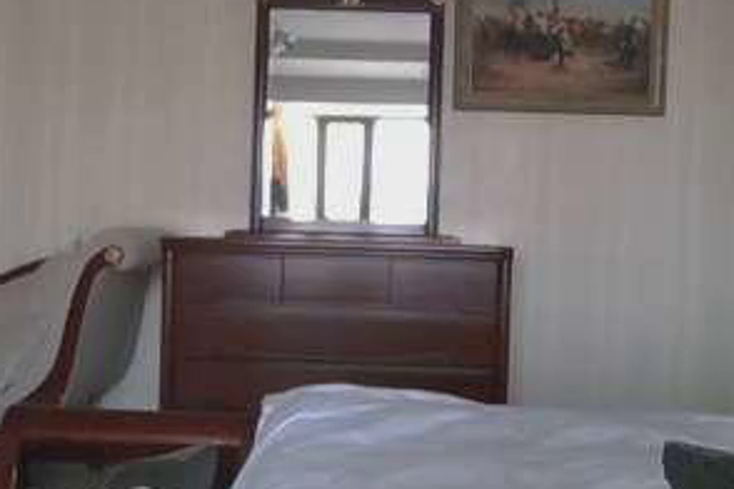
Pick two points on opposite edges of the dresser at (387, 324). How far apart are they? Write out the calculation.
Actual size ~ 114.2 cm
Edges: (164, 321), (509, 327)
Size in pixels = sqrt((509 - 164)**2 + (327 - 321)**2) = 345 px
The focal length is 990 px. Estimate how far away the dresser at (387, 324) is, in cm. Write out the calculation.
Distance = focal length * actual size / size in pixels = 990 * 114.2 / 345 = 327.7 cm
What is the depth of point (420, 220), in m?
3.72
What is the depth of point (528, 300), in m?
3.75
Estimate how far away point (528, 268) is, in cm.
374.8
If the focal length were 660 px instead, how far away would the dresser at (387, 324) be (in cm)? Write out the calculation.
Distance = focal length * actual size / size in pixels = 660 * 114.2 / 345 = 218.5 cm
